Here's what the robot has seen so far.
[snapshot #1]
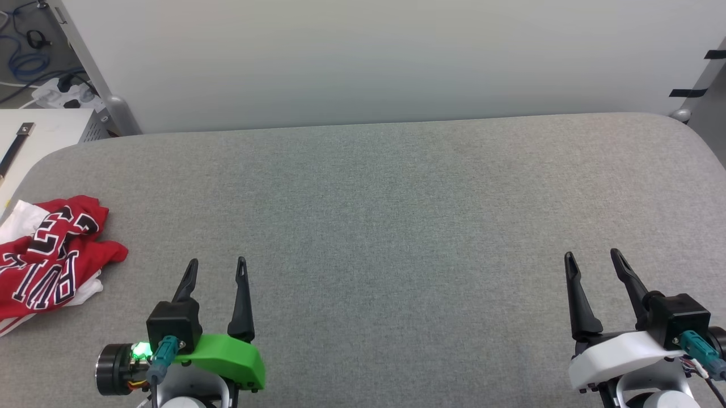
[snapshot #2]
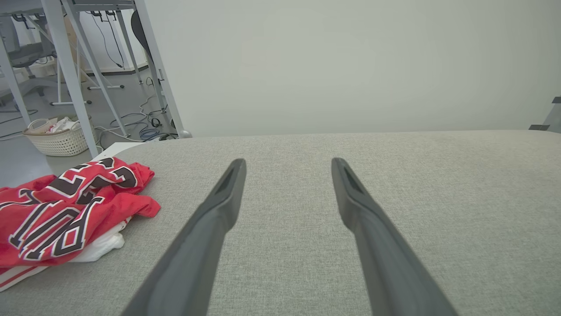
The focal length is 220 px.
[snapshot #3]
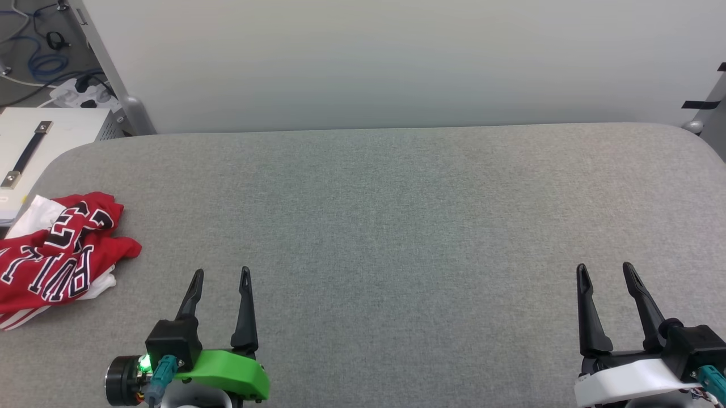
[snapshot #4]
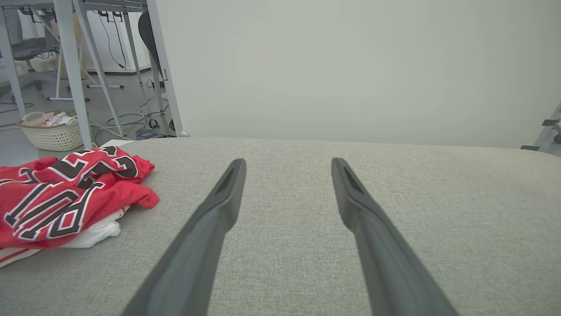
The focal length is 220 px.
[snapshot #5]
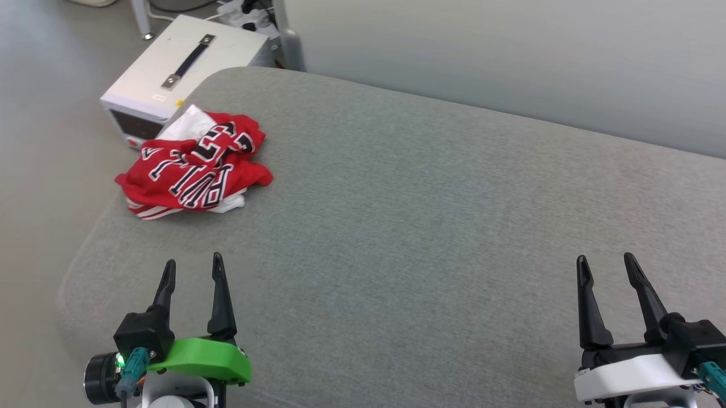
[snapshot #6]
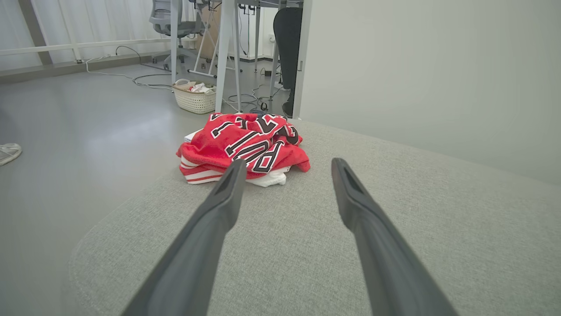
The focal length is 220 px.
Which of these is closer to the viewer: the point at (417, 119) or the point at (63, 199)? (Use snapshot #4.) The point at (63, 199).
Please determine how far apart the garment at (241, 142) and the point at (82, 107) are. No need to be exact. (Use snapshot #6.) About 177 centimetres.
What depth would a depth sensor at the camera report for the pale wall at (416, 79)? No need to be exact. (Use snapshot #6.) About 59 centimetres.
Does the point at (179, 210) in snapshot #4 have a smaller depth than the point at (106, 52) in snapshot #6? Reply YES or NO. YES.
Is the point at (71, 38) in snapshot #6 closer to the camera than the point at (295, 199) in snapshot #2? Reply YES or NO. NO.
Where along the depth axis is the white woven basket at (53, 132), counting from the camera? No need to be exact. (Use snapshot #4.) About 100 centimetres.
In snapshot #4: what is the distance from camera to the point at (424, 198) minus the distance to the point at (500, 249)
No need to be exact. About 7 centimetres.
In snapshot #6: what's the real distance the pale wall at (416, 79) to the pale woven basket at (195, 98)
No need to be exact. About 120 centimetres.
